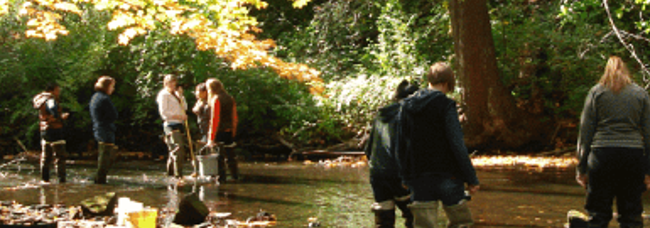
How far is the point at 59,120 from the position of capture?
582 inches

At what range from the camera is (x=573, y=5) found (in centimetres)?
1709

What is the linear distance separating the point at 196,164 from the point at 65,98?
351 inches

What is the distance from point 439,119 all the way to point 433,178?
0.43 m

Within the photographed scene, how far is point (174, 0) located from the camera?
10.9m

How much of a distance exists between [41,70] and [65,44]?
2.91 feet

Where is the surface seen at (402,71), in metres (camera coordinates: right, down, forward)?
(1.89, -1.02, 22.18)

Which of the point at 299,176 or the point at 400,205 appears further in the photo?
the point at 299,176

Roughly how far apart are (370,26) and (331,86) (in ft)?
12.8

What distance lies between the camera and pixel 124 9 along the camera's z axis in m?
10.1

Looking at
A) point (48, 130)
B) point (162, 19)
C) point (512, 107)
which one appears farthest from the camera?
point (512, 107)

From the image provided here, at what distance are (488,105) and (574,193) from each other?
24.0 feet

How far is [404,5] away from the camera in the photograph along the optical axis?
25.5m

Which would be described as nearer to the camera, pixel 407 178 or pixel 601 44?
pixel 407 178

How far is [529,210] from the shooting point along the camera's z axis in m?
11.4

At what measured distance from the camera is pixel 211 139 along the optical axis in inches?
569

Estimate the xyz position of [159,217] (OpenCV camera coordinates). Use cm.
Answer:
(-196, 122, 1080)

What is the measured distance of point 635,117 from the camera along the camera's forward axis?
6740 millimetres

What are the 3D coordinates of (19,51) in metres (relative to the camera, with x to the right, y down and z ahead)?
(-7.89, -1.61, 23.61)

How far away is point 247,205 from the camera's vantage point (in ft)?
39.9

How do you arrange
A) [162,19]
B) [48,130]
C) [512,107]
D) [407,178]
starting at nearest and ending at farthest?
[407,178] → [162,19] → [48,130] → [512,107]

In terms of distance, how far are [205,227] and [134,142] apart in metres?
15.0

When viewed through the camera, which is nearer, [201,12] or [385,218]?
[385,218]
